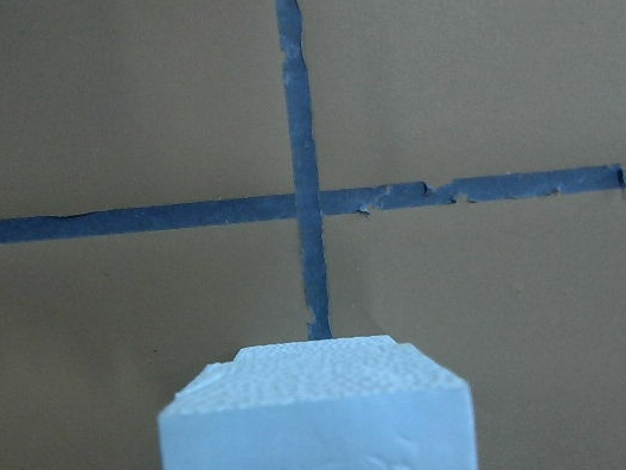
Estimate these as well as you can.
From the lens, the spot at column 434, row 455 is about 12.5 cm away.
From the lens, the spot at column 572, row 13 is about 22.5 cm away.
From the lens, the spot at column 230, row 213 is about 22.0 cm away.
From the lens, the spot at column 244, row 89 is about 22.1 cm away.
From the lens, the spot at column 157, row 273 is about 21.9 cm away.
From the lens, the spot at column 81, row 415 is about 21.7 cm away.
